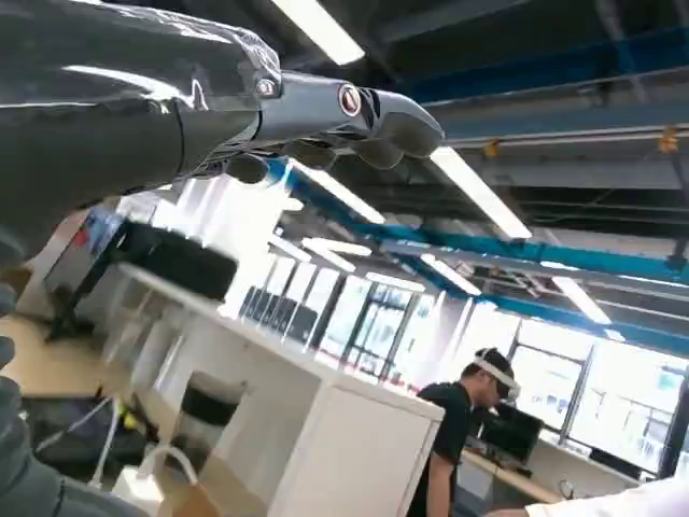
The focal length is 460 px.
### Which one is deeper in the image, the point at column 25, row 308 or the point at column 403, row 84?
the point at column 403, row 84

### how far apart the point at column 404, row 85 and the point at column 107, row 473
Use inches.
117.8 inches

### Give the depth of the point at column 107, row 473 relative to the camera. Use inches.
20.5 inches

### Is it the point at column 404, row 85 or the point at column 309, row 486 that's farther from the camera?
the point at column 404, row 85

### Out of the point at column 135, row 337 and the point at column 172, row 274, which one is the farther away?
the point at column 135, row 337

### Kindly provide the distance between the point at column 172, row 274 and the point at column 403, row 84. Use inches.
99.8 inches

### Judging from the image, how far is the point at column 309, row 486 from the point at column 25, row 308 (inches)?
48.9 inches

